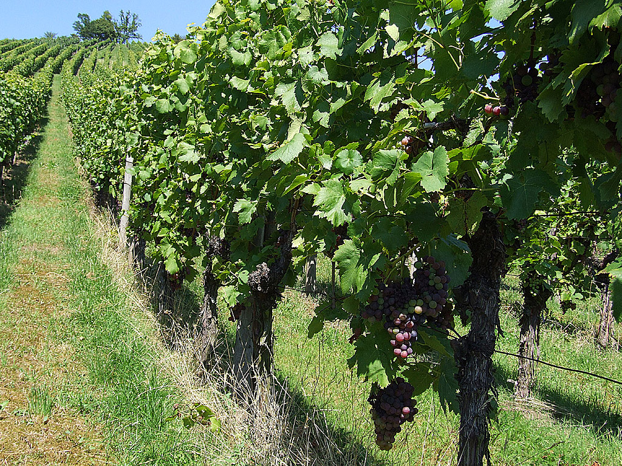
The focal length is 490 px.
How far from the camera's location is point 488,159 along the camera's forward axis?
1504 mm

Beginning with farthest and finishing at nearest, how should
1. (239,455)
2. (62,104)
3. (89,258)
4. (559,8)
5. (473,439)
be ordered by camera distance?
(62,104), (89,258), (239,455), (473,439), (559,8)

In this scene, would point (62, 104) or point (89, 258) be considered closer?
point (89, 258)

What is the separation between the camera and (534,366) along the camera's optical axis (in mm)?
6234

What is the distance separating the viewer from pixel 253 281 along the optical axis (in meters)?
3.38

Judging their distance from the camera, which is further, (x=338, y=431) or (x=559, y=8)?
(x=338, y=431)

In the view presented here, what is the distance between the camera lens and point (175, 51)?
3.67 metres

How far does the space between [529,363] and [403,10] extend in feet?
17.3

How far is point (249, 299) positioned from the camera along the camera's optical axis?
363cm

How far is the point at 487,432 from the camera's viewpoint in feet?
6.94

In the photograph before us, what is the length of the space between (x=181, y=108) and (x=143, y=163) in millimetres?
1504

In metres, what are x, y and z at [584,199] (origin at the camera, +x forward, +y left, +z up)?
(1.69, -0.95, 0.12)

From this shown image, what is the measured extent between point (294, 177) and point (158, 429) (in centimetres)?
235

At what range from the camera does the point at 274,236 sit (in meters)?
3.57

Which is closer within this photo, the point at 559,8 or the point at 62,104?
the point at 559,8

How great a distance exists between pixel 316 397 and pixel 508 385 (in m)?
3.43

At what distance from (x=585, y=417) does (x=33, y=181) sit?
14294 millimetres

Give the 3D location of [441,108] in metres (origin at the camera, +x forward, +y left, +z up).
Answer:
(1.61, -0.43, 0.41)

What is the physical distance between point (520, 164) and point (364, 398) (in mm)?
2924

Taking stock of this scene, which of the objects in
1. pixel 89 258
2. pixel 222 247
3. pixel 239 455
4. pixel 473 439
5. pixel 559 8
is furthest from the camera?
pixel 89 258

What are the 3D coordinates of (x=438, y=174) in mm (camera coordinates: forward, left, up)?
(1395, -365, 168)

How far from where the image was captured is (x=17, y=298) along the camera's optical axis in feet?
19.7

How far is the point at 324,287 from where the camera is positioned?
9211 mm
